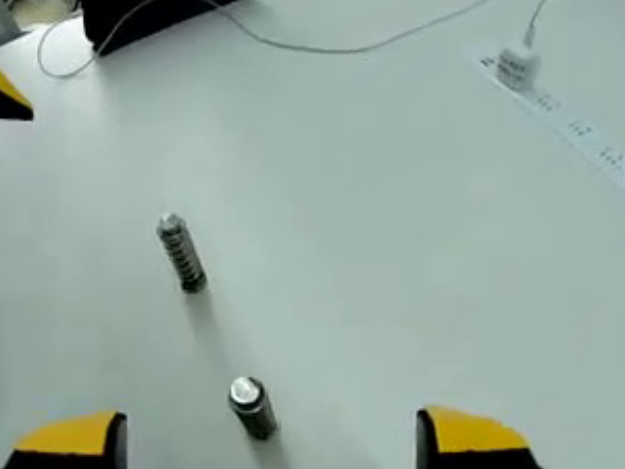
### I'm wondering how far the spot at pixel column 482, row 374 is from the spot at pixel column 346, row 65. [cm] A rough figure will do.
31 cm or so.

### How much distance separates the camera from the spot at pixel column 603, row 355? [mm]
Its depth is about 215 mm.

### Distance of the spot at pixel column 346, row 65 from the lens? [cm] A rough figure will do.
Estimated at 41 cm.

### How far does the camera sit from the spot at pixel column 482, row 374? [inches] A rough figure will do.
It's about 9 in away.

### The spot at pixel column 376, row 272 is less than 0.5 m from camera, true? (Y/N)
Y

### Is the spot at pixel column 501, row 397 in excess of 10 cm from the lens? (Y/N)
Y

